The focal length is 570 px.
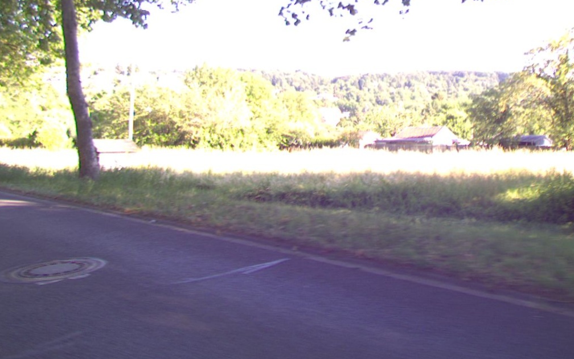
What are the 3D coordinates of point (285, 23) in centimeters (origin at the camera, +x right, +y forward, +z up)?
(-3, 1031, 277)

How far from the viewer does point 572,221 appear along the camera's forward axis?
1470 cm

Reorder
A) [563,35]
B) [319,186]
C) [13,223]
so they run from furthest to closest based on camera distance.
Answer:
[563,35] → [319,186] → [13,223]

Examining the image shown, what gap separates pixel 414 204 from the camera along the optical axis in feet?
57.1

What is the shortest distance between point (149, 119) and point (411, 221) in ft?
170

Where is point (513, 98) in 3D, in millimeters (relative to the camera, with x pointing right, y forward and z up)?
(18218, 43365, 6267)

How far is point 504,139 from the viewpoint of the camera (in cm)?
4735

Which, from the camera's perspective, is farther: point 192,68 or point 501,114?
point 192,68

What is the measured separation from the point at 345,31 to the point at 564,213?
368 inches

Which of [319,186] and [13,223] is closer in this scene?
[13,223]

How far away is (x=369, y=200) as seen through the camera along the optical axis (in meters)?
18.3

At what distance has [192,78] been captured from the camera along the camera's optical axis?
234 ft

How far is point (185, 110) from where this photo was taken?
57574 mm

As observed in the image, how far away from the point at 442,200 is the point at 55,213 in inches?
440

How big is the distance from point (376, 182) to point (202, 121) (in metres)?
42.8

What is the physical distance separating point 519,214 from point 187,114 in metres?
48.8

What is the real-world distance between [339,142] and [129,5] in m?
43.4

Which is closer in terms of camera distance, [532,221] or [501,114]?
[532,221]

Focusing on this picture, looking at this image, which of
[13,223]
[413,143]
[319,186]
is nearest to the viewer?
[13,223]

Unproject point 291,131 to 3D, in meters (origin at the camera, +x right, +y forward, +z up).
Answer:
(0.56, 61.91, 5.03)

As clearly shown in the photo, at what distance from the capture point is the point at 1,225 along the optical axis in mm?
9458

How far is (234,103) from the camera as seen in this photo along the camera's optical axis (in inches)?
2445

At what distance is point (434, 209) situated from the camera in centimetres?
1690
